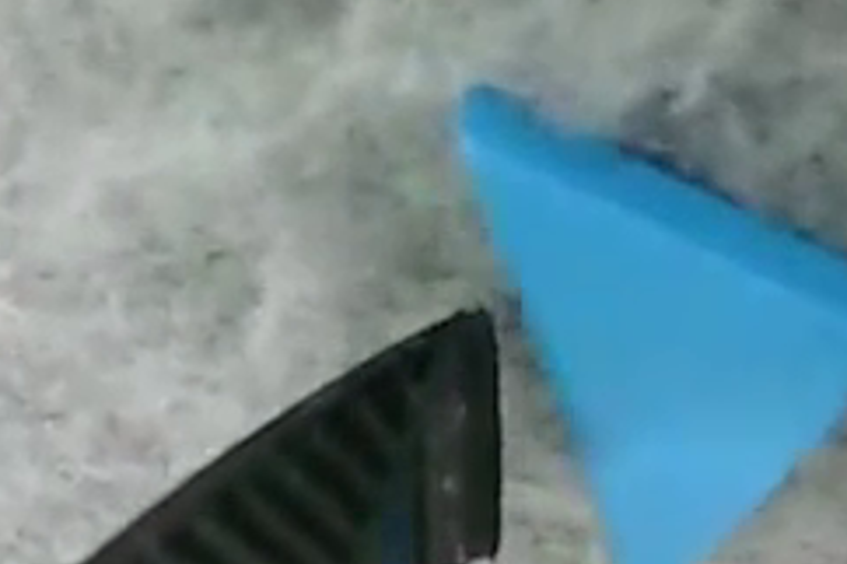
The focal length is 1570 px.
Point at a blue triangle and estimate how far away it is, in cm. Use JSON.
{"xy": [680, 334], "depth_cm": 11.1}
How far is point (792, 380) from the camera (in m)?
0.111
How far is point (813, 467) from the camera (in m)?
0.126
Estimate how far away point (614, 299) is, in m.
0.110
